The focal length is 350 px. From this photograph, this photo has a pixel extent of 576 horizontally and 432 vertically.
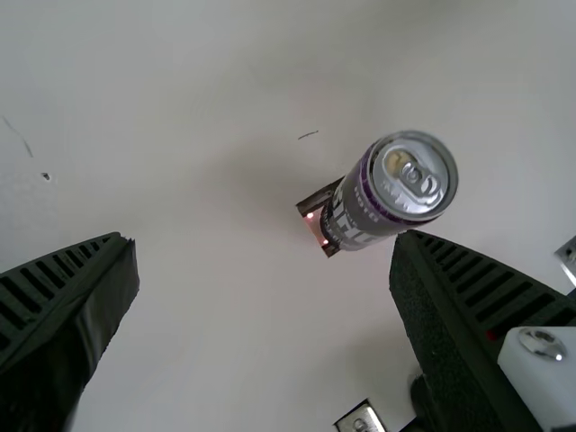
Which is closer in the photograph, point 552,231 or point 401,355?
point 401,355

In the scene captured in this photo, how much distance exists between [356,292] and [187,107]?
0.25m

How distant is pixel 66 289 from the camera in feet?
0.28

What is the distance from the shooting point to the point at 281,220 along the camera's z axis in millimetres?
342

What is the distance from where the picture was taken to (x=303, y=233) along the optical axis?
341mm

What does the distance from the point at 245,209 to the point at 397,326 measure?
182 millimetres

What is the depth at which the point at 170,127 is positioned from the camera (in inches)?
13.89

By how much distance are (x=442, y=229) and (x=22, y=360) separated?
1.164ft

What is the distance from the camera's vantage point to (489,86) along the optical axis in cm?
39.2

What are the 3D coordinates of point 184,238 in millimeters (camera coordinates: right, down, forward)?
(-97, 27, 331)

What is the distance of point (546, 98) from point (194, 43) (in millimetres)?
398

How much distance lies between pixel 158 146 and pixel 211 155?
0.172 feet

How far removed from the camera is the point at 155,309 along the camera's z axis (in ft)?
1.04

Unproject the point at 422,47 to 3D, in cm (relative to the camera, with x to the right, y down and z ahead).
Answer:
(15.3, -18.5, 39.6)

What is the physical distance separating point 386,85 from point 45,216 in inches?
14.49

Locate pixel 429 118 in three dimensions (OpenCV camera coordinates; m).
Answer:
(0.153, -0.100, 0.378)

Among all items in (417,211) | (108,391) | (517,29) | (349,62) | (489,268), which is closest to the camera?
(489,268)

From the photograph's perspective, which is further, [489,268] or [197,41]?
[197,41]

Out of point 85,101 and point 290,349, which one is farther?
point 85,101

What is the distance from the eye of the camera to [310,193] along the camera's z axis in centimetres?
35.0

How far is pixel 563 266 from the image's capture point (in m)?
0.36

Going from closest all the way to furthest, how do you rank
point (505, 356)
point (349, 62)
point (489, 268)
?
1. point (505, 356)
2. point (489, 268)
3. point (349, 62)

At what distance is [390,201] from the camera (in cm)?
19.6
